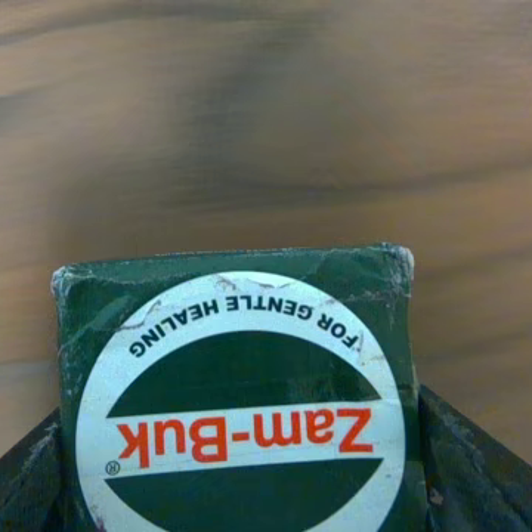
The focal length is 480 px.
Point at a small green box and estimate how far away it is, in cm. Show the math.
Position in the image: (238, 367)
Edge pixels: (61, 404), (417, 386)
Span in pixels = √((417 − 61)² + (404 − 386)²) = 356 px
Physical span ≈ 5.6 cm
Distance from the camera = focal length × physical span ÷ span in pixels = 480 × 5.6 ÷ 356 = 7.6 cm
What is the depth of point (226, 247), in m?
0.106
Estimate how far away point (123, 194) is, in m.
0.107
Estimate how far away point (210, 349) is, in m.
0.075
